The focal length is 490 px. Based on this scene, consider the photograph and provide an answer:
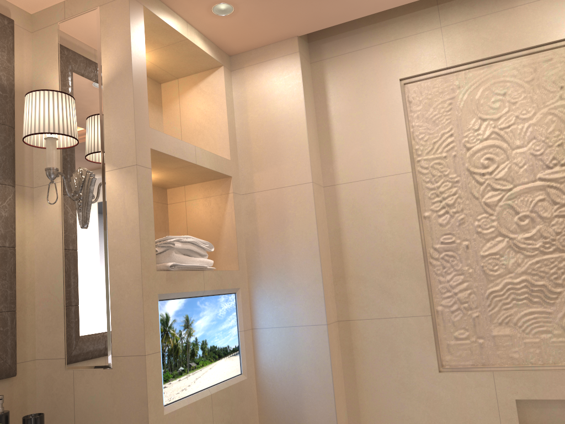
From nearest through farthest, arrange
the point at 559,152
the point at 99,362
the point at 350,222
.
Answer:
the point at 99,362 → the point at 559,152 → the point at 350,222

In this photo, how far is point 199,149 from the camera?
6.85 feet

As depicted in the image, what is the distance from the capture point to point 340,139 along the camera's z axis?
7.76 feet

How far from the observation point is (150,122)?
7.93 ft

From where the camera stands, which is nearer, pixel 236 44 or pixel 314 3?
pixel 314 3

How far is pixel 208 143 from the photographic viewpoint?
2397 millimetres

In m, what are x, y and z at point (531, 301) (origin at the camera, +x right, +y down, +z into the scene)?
(1.01, 0.36, 2.00)

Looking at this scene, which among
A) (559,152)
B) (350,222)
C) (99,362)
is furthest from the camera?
(350,222)

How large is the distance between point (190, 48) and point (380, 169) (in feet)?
3.38

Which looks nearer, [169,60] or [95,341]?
[95,341]

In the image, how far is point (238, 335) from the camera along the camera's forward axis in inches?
86.5

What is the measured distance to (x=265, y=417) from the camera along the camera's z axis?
2212 millimetres

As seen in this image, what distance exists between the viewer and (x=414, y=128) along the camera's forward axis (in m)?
2.26

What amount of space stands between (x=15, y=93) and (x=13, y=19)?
30cm

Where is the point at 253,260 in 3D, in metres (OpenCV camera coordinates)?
(-0.14, 0.23, 2.32)

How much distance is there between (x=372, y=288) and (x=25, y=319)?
4.65 ft

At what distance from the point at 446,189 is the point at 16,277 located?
5.80 ft

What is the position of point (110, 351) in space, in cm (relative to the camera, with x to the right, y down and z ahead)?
(-58, 47, 165)

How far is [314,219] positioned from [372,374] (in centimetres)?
74

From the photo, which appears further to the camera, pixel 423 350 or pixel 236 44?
pixel 236 44

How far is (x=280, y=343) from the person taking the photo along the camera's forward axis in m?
2.22

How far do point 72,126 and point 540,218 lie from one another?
1838mm

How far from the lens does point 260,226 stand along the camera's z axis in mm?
2323
